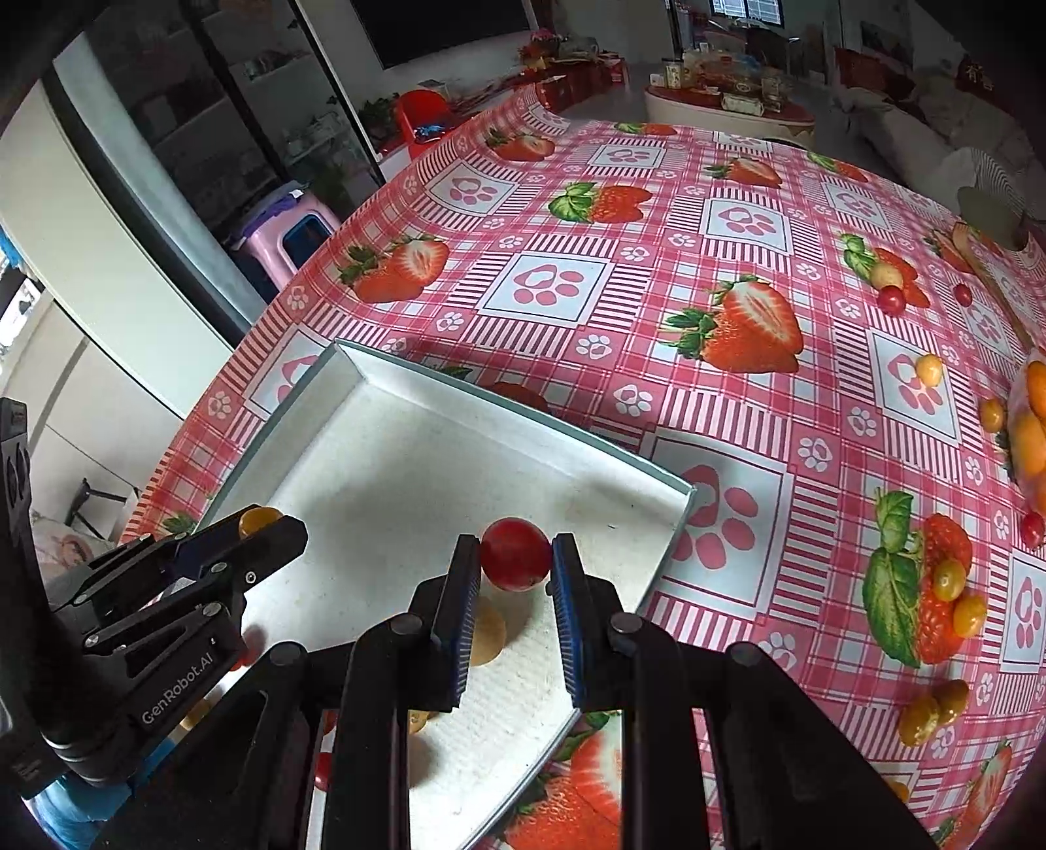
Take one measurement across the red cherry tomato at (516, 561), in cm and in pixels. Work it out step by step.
Physical size ≈ 2.3 cm
Edges: (516, 517), (516, 592)
Size in the image = 592 − 517 = 75 px
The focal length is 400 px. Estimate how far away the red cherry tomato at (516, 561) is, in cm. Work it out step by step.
Distance from the camera = focal length × physical size / size in the image = 400 × 2.3 / 75 = 12.3 cm
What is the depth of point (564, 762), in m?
0.118
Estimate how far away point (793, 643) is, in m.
0.117
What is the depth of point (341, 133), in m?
1.263
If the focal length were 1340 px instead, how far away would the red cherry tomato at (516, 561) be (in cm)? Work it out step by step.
Distance from the camera = focal length × physical size / size in the image = 1340 × 2.3 / 75 = 41.1 cm
